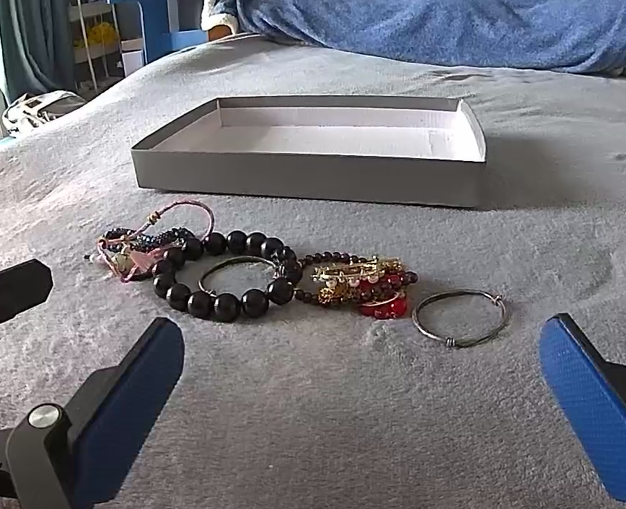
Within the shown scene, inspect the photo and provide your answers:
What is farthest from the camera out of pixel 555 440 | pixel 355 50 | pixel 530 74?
pixel 355 50

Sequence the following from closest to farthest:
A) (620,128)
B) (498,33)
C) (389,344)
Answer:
1. (389,344)
2. (620,128)
3. (498,33)

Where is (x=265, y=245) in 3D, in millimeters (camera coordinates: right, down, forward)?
(-29, -5, 267)

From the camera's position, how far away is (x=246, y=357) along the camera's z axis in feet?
0.67

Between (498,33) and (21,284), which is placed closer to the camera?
(21,284)

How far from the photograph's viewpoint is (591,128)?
479 millimetres

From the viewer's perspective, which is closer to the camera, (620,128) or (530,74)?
(620,128)

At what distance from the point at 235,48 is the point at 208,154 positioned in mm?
775

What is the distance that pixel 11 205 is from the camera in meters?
0.37

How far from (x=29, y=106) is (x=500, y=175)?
1957 millimetres

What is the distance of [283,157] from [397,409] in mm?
211

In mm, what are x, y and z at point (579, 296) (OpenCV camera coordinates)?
(149, 28, 219)

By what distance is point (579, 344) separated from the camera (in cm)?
8.9

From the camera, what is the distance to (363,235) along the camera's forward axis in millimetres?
295

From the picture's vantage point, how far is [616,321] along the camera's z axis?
0.19 metres

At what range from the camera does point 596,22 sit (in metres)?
0.79

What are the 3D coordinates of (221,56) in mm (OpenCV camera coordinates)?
(-217, -438, 920)

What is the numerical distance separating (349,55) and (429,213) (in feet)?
2.62

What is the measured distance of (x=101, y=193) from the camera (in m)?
0.38

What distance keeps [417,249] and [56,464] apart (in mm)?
244

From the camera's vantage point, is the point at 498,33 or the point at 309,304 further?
the point at 498,33

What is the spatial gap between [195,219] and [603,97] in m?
0.72

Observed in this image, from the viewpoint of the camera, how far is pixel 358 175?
1.049ft
